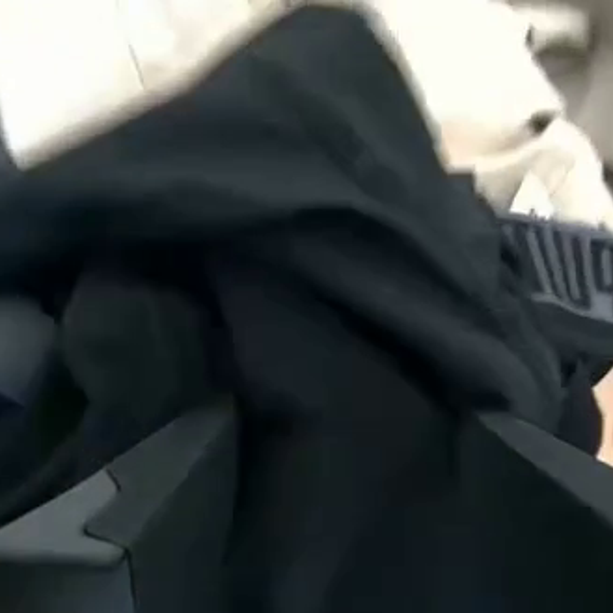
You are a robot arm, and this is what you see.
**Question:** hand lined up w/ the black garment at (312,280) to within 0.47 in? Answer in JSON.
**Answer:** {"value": false}

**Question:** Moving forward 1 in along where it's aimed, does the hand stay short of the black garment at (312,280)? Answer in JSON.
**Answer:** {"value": false}

